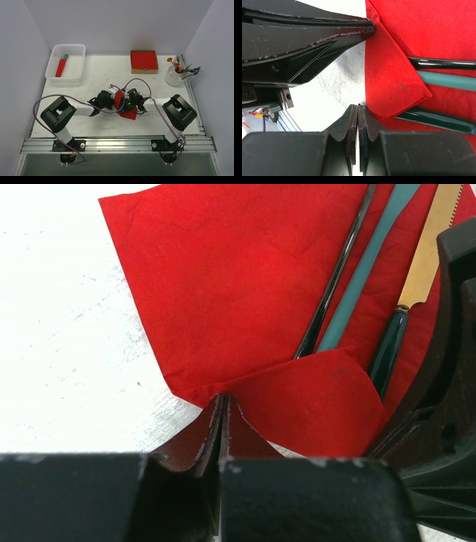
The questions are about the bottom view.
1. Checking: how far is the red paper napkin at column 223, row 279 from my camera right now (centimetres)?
approximately 15.6 centimeters
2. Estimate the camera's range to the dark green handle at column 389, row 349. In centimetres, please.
approximately 15.5 centimeters
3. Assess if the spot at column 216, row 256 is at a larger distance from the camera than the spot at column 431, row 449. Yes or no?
yes
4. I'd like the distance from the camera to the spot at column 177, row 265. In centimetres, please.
approximately 15.5 centimeters
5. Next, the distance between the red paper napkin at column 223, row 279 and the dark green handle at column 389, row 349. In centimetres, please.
approximately 9.4 centimeters
